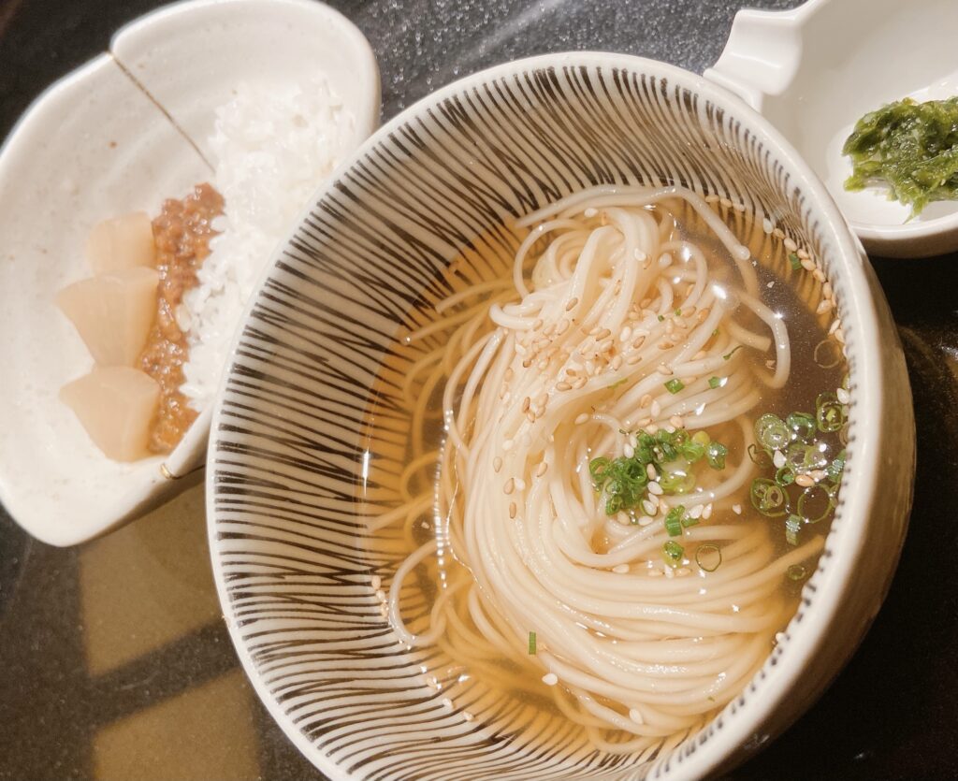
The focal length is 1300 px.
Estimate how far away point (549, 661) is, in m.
0.22
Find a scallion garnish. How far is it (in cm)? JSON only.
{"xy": [662, 460], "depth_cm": 21.7}
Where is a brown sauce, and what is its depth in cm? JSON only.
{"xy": [175, 280], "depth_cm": 29.5}
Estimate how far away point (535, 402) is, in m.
0.23
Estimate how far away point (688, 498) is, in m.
0.22
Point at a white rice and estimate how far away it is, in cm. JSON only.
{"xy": [256, 207], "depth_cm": 28.9}
